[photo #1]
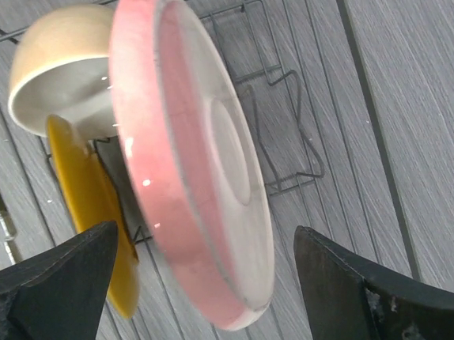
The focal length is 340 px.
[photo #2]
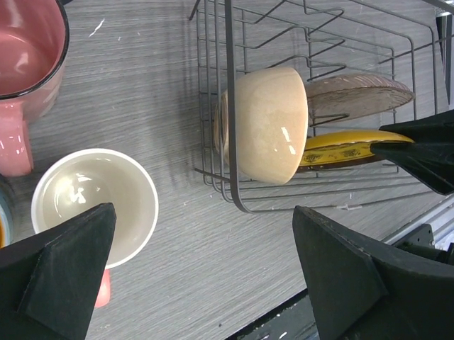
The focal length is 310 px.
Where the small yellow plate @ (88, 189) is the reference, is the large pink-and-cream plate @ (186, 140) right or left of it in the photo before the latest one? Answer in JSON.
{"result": "right"}
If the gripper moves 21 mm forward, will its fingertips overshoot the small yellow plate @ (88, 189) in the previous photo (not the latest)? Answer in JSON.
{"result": false}
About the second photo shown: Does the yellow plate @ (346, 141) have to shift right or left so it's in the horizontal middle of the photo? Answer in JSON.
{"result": "left"}
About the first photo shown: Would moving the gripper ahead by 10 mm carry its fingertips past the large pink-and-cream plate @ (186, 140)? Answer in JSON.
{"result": false}
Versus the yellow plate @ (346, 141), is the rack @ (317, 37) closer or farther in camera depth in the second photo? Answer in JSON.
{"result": "farther"}
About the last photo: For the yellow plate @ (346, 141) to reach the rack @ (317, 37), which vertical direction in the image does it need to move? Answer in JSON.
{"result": "up"}
